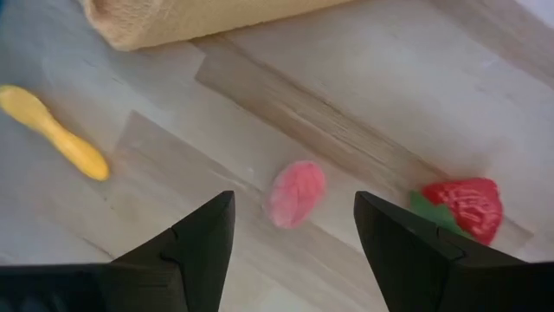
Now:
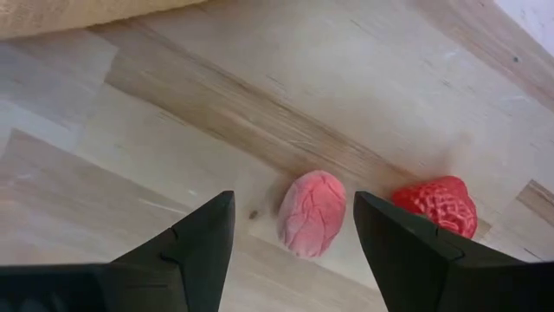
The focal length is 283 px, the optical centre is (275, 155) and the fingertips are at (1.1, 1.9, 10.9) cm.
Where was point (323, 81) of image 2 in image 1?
[363, 84]
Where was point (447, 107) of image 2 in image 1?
[482, 112]
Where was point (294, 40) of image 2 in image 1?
[341, 49]
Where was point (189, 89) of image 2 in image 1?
[254, 87]
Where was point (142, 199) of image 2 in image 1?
[212, 170]
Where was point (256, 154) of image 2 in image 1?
[302, 141]
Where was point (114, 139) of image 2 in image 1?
[196, 121]
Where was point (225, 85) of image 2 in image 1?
[281, 84]
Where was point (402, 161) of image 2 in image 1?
[432, 159]
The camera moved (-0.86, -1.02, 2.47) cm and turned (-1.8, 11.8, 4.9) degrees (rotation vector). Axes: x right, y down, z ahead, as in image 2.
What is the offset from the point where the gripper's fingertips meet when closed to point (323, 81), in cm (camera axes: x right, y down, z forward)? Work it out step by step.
Same point in image 1: (363, 84)
Lens distortion: small
Corrected for the turn = (363, 84) rotated by (1.8, -11.8, -4.9) degrees = (296, 73)
Disparity in x = 296 - 323 = -27 px
Pixels from centre = 296 - 275 = 21 px
Depth = (focal length * move right - pixels from centre * move ahead) / disparity = (283 * (-0.86) - 21 * 2.47) / (-27) = (-243.38 - 51.87) / (-27) = -295.25 / (-27) = 10.9 cm
Right of the camera = (x - centre x) * depth / focal length = (323 - 275) * 10.9 / 283 = 1.8 cm
Down from the camera = (y - centre y) * depth / focal length = (81 - 155) * 10.9 / 283 = -2.9 cm
From the fingertips = (right, down, depth) - fingertips = (1.8, -2.9, 10.9) - (1.1, 1.9, 10.9) = (0.7, -4.8, 0.0) cm
Would closing now pinch that exact spot? no
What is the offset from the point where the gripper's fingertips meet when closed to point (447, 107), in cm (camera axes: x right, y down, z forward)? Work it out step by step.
Same point in image 1: (482, 112)
Lens distortion: small
Corrected for the turn = (482, 112) rotated by (1.8, -11.8, -4.9) degrees = (400, 95)
Disparity in x = 400 - 447 = -47 px
Pixels from centre = 400 - 275 = 125 px
Depth = (focal length * move right - pixels from centre * move ahead) / disparity = (283 * (-0.86) - 125 * 2.47) / (-47) = (-243.38 - 308.75) / (-47) = -552.13 / (-47) = 11.7 cm
Right of the camera = (x - centre x) * depth / focal length = (447 - 275) * 11.7 / 283 = 7.1 cm
Down from the camera = (y - centre y) * depth / focal length = (107 - 155) * 11.7 / 283 = -2.0 cm
From the fingertips = (right, down, depth) - fingertips = (7.1, -2.0, 11.7) - (1.1, 1.9, 10.9) = (6.0, -3.9, 0.8) cm
Would closing now pinch that exact spot? no
